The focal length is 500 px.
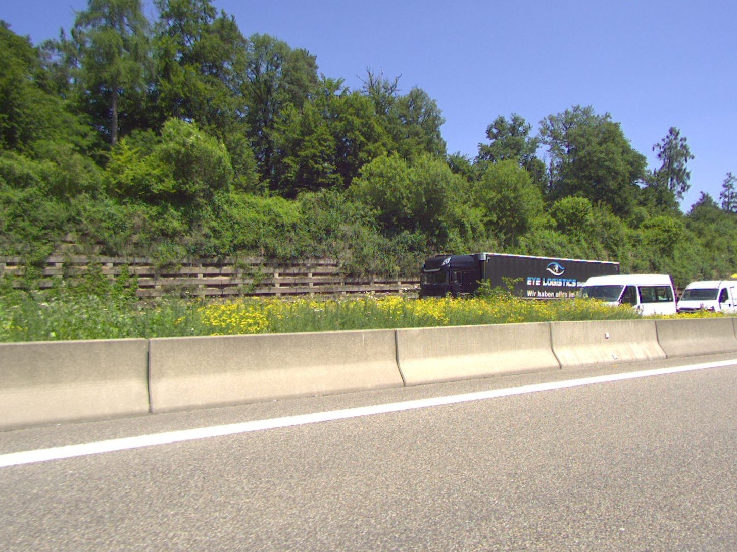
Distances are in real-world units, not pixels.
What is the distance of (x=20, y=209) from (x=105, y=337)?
23451 mm

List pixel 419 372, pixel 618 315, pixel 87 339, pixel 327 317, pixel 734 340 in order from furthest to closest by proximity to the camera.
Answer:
pixel 734 340, pixel 618 315, pixel 327 317, pixel 419 372, pixel 87 339

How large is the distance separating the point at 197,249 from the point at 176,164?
5.03 meters

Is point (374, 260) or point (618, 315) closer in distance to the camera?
point (618, 315)

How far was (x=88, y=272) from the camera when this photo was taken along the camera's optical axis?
82.2ft

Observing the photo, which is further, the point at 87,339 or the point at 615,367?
the point at 615,367

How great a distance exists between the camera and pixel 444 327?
316 inches

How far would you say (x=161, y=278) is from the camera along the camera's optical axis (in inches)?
1066

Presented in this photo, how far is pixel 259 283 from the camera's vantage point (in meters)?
30.2

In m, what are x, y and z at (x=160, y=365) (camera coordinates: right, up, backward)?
(-2.38, -0.98, -5.56)

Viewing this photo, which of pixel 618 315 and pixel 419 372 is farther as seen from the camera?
pixel 618 315

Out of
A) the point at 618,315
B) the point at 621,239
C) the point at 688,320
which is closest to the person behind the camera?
the point at 618,315

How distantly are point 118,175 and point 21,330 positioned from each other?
23.9m

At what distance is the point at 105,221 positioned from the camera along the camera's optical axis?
2585cm

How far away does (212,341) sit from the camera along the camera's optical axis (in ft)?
19.5

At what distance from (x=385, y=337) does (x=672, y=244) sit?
63.3 m

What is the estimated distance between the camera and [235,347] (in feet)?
20.0

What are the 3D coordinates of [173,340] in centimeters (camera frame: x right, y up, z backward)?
(-228, -73, -568)

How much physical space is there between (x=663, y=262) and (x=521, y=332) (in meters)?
57.3

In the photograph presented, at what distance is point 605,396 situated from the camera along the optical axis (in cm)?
686

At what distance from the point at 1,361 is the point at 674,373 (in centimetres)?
992

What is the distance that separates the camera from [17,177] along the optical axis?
24.8m

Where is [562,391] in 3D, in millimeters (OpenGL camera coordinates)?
(2685, -1550, -7085)
